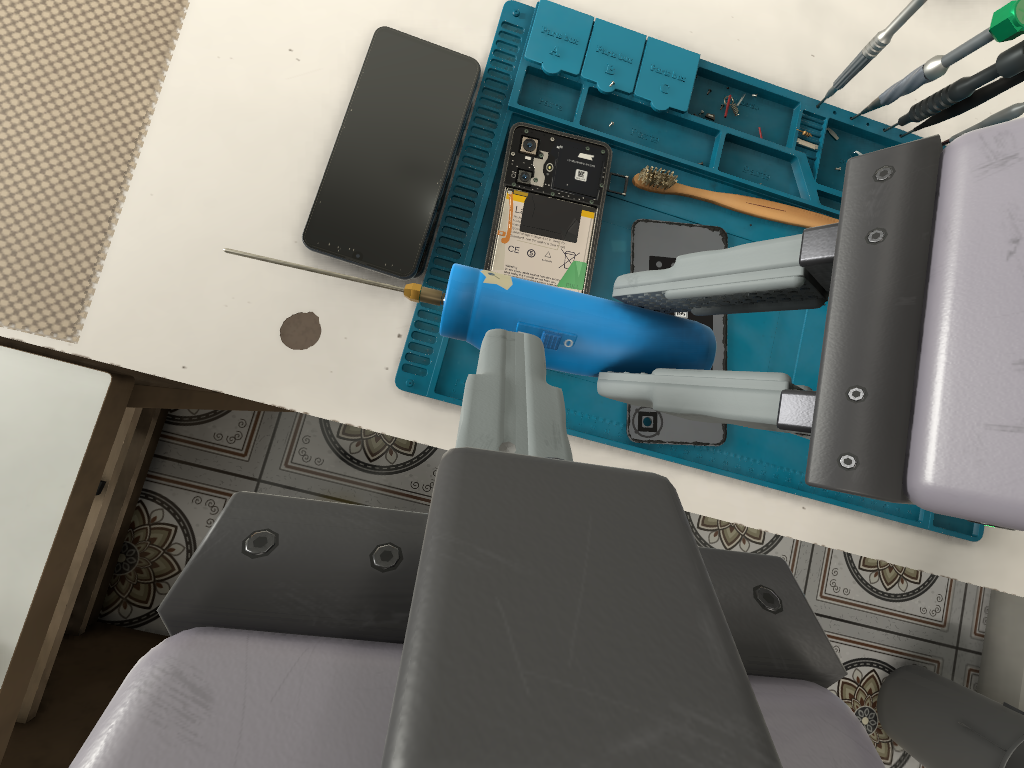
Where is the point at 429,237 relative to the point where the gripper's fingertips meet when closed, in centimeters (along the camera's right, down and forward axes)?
(-5.4, -9.2, 14.2)

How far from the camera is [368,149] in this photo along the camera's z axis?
29.1cm

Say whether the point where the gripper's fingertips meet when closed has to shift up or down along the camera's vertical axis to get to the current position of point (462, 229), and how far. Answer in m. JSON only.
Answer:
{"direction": "up", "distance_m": 0.100}

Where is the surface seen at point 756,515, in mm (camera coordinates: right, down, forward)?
(177, 95, 320)

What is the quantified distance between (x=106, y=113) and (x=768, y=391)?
41.6cm

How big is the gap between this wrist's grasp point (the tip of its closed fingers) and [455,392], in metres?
0.147

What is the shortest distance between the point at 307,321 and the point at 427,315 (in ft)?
0.260

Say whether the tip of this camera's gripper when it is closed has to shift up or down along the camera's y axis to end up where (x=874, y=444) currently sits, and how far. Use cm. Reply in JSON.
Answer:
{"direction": "down", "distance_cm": 2.2}

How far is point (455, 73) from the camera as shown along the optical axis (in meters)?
0.302

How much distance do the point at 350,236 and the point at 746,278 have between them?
0.772 feet

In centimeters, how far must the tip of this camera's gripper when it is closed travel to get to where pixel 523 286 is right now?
4.5

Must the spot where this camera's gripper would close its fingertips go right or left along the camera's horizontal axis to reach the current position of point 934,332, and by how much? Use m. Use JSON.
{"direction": "right", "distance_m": 0.103}

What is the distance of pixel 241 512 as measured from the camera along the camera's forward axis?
2.62 inches

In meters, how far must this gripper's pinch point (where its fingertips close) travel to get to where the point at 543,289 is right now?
0.047

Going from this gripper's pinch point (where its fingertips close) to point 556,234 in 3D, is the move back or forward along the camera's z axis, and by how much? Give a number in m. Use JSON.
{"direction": "forward", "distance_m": 0.150}

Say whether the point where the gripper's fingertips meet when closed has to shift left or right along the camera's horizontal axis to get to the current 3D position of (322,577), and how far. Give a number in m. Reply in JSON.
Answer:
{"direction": "left", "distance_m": 0.025}

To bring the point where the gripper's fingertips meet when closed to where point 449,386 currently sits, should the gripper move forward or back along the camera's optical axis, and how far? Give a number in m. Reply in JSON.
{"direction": "forward", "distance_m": 0.141}

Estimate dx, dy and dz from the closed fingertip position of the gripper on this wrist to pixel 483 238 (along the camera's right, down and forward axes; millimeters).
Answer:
(-18, -95, 152)

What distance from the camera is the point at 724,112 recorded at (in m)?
0.338

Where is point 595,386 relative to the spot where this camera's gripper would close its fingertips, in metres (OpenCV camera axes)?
(0.060, 0.009, 0.153)
